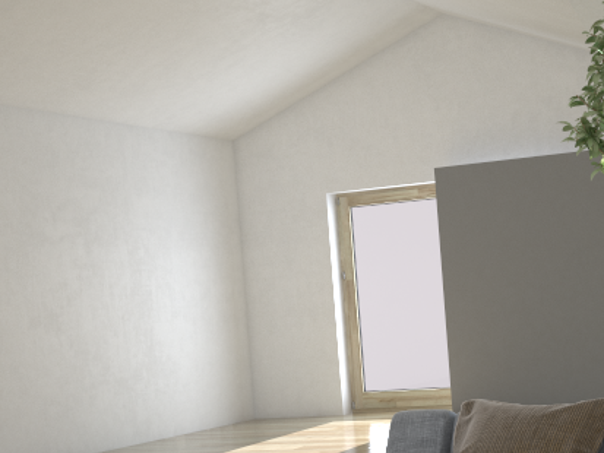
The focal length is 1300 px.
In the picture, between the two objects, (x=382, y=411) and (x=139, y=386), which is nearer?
(x=139, y=386)

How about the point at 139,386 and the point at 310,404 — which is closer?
the point at 139,386

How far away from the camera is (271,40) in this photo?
11.2m

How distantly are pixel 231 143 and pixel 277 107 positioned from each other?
2.23 ft

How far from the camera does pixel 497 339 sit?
37.6 feet

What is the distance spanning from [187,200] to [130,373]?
185cm

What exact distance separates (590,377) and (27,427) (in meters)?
4.63

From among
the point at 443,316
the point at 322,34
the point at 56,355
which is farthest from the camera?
the point at 443,316

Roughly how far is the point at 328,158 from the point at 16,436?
163 inches

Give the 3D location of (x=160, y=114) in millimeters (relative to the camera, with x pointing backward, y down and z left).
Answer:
(-11828, -970, 1217)

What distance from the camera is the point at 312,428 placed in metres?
11.4

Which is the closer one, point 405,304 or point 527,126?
point 527,126

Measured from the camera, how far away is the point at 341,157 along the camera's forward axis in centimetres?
1262

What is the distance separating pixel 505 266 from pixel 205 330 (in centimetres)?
294

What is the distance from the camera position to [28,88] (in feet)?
33.9

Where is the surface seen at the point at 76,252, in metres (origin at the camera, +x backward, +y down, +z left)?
(-10.98, 0.22, 1.80)

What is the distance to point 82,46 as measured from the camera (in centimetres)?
999

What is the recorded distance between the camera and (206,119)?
40.6 feet

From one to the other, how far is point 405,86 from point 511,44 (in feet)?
3.63

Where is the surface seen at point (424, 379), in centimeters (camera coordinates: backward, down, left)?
(-1237, 146, -117)

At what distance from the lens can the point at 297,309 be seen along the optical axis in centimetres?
1283

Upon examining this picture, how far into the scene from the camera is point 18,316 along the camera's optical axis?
10.3m

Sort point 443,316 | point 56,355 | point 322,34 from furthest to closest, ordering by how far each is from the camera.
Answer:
point 443,316 > point 322,34 > point 56,355
